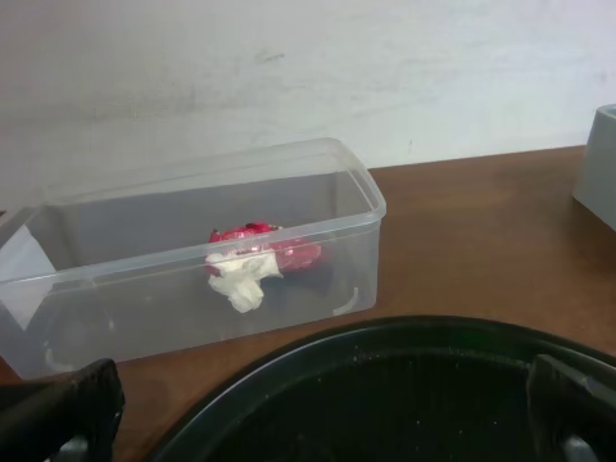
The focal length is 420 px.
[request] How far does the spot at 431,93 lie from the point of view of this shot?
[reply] Somewhere near 570 mm.
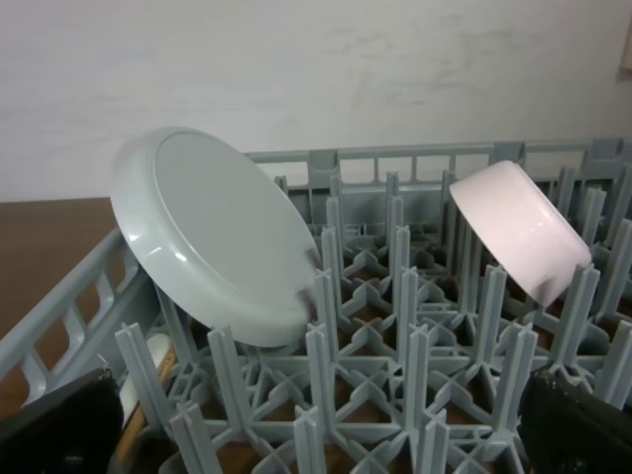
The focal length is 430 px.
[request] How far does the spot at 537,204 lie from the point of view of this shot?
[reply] Somewhere near 289 mm.
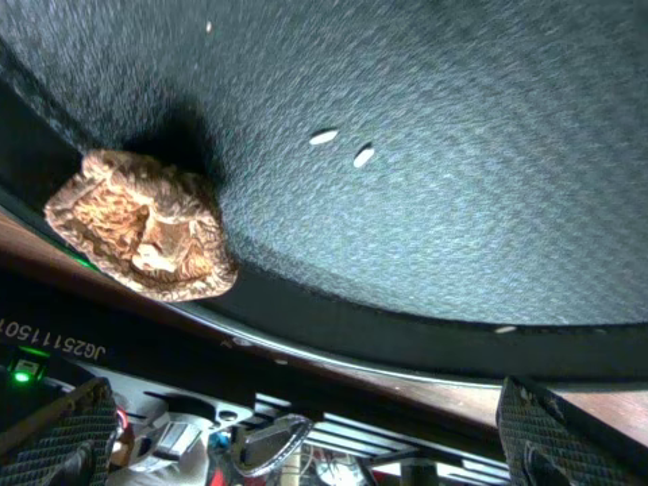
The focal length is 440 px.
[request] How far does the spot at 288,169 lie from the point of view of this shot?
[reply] Somewhere near 121 mm.
